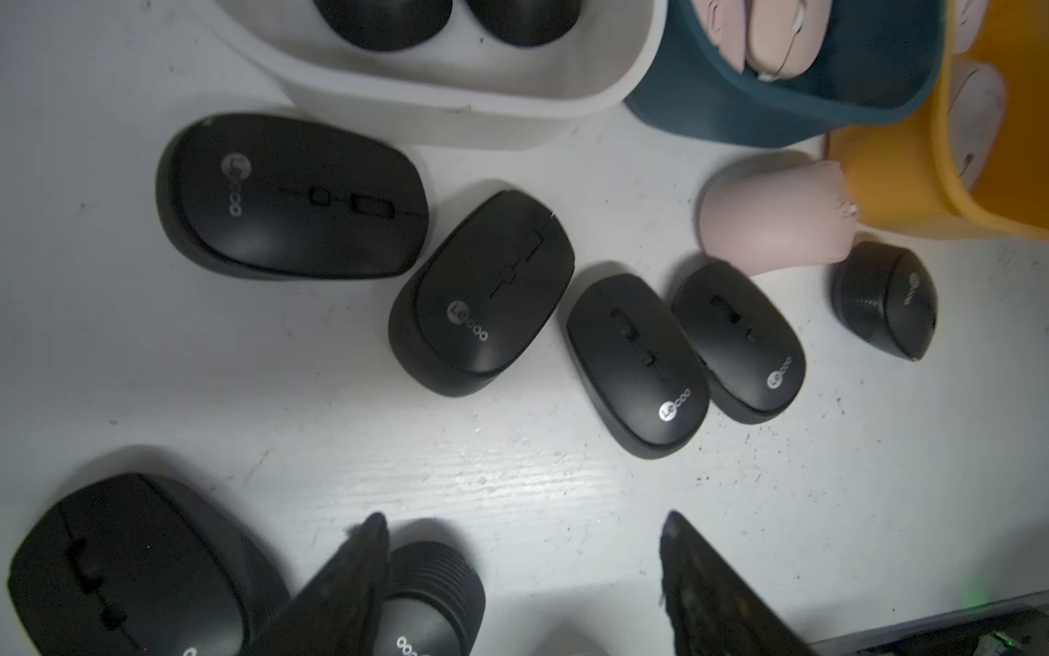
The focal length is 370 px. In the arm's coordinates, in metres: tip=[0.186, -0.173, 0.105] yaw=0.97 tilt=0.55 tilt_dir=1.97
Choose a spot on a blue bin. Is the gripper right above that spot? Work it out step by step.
Blue bin: pixel (868, 80)
Going straight down, the gripper lands at: (461, 425)
Gap right in the picture ≈ 0.225 m
Gap up in the picture ≈ 0.176 m
Picture right, in the arm's axes = (cos(yaw), sin(yaw)) = (cos(0.97), sin(0.97)) = (0.565, 0.825)
Picture up, in the arm's axes = (-sin(yaw), cos(yaw)) = (-0.825, 0.565)
Move = gap right * picture right + gap up * picture up = 0.225 * (0.565, 0.825) + 0.176 * (-0.825, 0.565) = (-0.018, 0.285) m
Goal = tip + move = (0.186, -0.173) + (-0.018, 0.285) = (0.168, 0.112) m
Length of the move = sqrt((-0.018)^2 + 0.285^2) = 0.286 m
Lined up (within 0.02 m)? 0.286 >= 0.02, so no
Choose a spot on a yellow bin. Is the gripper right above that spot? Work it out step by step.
Yellow bin: pixel (912, 197)
Going straight down, the gripper lands at: (461, 425)
Gap right in the picture ≈ 0.252 m
Gap up in the picture ≈ 0.115 m
Picture right, in the arm's axes = (cos(yaw), sin(yaw)) = (cos(0.97), sin(0.97)) = (0.565, 0.825)
Picture up, in the arm's axes = (-sin(yaw), cos(yaw)) = (-0.825, 0.565)
Move = gap right * picture right + gap up * picture up = 0.252 * (0.565, 0.825) + 0.115 * (-0.825, 0.565) = (0.048, 0.273) m
Goal = tip + move = (0.186, -0.173) + (0.048, 0.273) = (0.234, 0.100) m
Length of the move = sqrt(0.048^2 + 0.273^2) = 0.277 m
Lined up (within 0.02 m)? 0.277 >= 0.02, so no
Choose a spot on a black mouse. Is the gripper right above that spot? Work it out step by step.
Black mouse: pixel (286, 197)
Going straight down, the gripper lands at: (461, 425)
Gap right in the picture ≈ -0.068 m
Gap up in the picture ≈ 0.093 m
Picture right, in the arm's axes = (cos(yaw), sin(yaw)) = (cos(0.97), sin(0.97)) = (0.565, 0.825)
Picture up, in the arm's axes = (-sin(yaw), cos(yaw)) = (-0.825, 0.565)
Move = gap right * picture right + gap up * picture up = -0.068 * (0.565, 0.825) + 0.093 * (-0.825, 0.565) = (-0.115, -0.004) m
Goal = tip + move = (0.186, -0.173) + (-0.115, -0.004) = (0.071, -0.177) m
Length of the move = sqrt((-0.115)^2 + (-0.004)^2) = 0.115 m
Lined up (within 0.02 m)? 0.115 >= 0.02, so no
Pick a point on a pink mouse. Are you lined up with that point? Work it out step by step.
Pink mouse: pixel (777, 220)
Going straight down, the gripper lands at: (461, 425)
Gap right in the picture ≈ 0.167 m
Gap up in the picture ≈ 0.100 m
Picture right, in the arm's axes = (cos(yaw), sin(yaw)) = (cos(0.97), sin(0.97)) = (0.565, 0.825)
Picture up, in the arm's axes = (-sin(yaw), cos(yaw)) = (-0.825, 0.565)
Move = gap right * picture right + gap up * picture up = 0.167 * (0.565, 0.825) + 0.100 * (-0.825, 0.565) = (0.012, 0.194) m
Goal = tip + move = (0.186, -0.173) + (0.012, 0.194) = (0.198, 0.021) m
Length of the move = sqrt(0.012^2 + 0.194^2) = 0.194 m
Lined up (within 0.02 m)? 0.194 >= 0.02, so no
